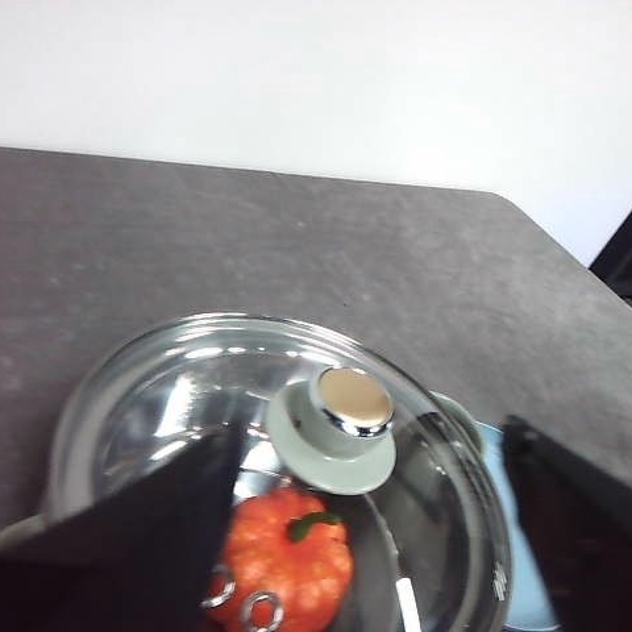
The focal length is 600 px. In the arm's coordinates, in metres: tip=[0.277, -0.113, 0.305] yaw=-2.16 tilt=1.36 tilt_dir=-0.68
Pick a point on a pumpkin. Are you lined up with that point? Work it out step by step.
Pumpkin: at (283, 560)
Spot straight below the gripper: below the picture
Error right in the picture ~ 0.017 m
Error up in the picture ~ 0.074 m
Picture right, in the arm's axes = (cos(yaw), sin(yaw)) = (cos(-2.16), sin(-2.16)) = (-0.556, -0.831)
Picture up, in the arm's axes = (-sin(yaw), cos(yaw)) = (0.831, -0.556)
Move = error right * picture right + error up * picture up = 0.017 * (-0.556, -0.831) + 0.074 * (0.831, -0.556) = (0.052, -0.055) m
New position = tip + move = (0.277, -0.113) + (0.052, -0.055) = (0.329, -0.168) m
Length of the move = sqrt(0.052**2 + (-0.055)**2) = 0.076 m
Lined up (within 0.02 m)? 0.076 >= 0.02, so no
